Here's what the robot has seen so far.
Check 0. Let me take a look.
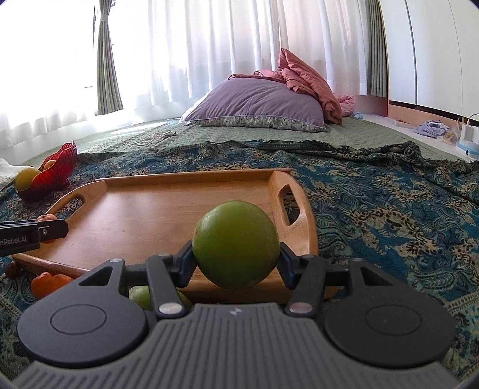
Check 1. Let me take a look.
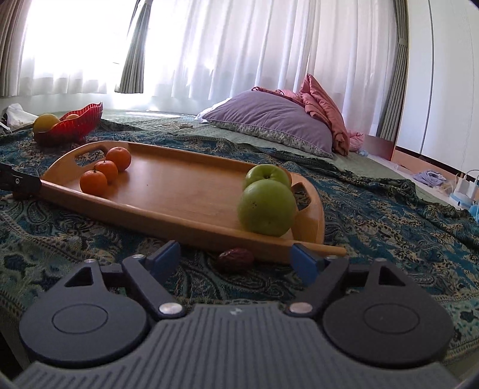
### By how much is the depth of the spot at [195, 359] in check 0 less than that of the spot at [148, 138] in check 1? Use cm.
55.3

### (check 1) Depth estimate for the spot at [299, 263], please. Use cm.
11.5

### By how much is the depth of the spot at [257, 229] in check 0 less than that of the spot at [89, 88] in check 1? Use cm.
110.3

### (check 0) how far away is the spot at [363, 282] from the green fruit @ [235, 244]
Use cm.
6.0

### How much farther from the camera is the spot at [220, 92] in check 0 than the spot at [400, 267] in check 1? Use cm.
84.5

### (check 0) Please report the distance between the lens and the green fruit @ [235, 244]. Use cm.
10.5

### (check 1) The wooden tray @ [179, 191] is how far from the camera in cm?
28.4

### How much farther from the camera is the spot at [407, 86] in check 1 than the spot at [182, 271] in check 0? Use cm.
112.6

